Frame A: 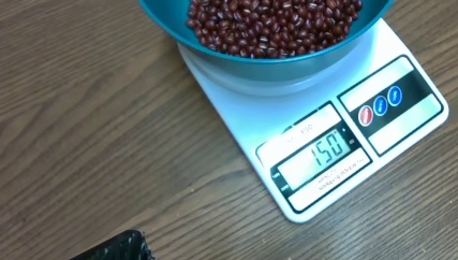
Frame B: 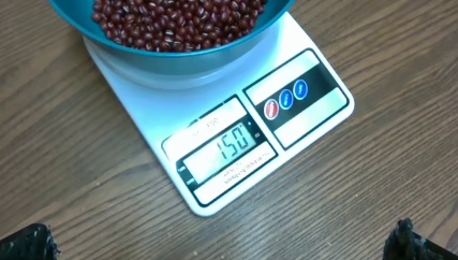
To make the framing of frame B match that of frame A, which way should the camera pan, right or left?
Left

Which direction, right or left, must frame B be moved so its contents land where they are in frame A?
Right

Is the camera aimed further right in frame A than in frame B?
No

